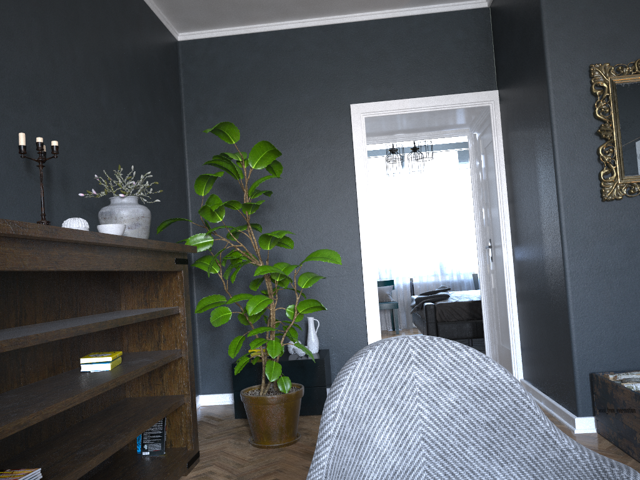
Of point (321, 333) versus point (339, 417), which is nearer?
point (339, 417)

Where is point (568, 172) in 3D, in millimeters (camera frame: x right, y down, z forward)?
(1395, -427, 3111)

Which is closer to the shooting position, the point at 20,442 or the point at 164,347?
the point at 20,442

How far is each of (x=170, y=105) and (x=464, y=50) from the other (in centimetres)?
231

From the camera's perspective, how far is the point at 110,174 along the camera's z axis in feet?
10.3

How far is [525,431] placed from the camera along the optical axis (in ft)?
3.77

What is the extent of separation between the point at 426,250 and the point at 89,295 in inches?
262

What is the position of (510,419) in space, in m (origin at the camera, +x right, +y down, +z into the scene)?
(0.40, 0.36, 1.17)

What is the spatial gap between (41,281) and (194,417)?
1119mm

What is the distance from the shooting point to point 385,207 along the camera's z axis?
29.0 ft

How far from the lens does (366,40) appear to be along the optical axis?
4.40 m

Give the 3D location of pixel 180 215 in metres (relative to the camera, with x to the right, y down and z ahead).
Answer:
(-1.07, -0.26, 4.28)

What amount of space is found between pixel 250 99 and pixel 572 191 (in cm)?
255

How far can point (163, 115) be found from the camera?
406 centimetres

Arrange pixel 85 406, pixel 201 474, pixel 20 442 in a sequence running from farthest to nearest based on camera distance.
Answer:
pixel 201 474 > pixel 85 406 > pixel 20 442

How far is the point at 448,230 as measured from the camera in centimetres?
871

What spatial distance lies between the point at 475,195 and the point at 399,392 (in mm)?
4257

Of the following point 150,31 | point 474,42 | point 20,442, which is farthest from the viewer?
point 474,42

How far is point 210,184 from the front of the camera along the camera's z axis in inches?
134

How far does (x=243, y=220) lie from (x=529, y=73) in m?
2.31

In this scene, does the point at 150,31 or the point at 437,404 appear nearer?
the point at 437,404

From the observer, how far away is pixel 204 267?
354cm

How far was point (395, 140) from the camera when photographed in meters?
5.27
